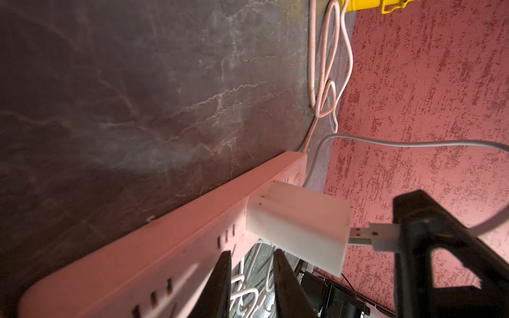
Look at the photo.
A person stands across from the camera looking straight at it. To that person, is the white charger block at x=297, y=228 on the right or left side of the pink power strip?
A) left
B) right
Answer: A
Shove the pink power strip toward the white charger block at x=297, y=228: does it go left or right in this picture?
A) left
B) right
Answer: B
